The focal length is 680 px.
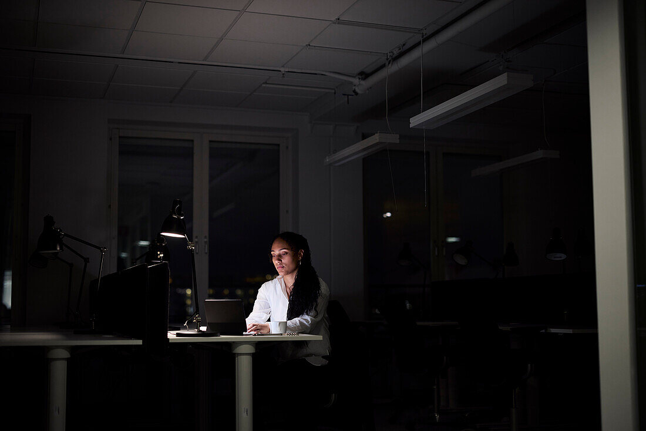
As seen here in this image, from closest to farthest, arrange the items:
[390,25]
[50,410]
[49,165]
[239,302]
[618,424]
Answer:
1. [618,424]
2. [50,410]
3. [239,302]
4. [390,25]
5. [49,165]

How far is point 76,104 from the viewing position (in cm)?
653

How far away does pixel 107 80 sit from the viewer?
5969mm

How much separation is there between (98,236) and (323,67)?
269 cm

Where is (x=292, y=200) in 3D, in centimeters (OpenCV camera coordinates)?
(-32, -16, 724)

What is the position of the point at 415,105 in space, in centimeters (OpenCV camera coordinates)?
(93, -111, 689)

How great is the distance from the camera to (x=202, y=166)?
703 cm

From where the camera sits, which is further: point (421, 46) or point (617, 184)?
point (421, 46)

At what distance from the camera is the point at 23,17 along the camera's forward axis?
455 cm

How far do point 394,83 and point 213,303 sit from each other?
9.86 ft

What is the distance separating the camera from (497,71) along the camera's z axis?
5.97 meters

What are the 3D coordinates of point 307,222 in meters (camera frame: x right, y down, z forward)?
(-0.16, 0.07, 7.03)

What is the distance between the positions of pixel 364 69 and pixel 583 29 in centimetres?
175

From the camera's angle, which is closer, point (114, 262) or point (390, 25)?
point (390, 25)

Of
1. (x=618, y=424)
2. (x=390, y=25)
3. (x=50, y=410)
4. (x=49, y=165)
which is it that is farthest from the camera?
(x=49, y=165)

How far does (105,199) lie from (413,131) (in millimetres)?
3340

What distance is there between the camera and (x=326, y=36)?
16.3 feet

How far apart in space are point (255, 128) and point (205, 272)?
5.15 feet

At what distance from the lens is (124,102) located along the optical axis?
666 cm

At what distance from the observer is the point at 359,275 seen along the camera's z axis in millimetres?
7168

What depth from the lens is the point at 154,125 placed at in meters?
6.88

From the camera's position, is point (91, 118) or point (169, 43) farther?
point (91, 118)

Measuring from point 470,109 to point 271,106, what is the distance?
282 centimetres
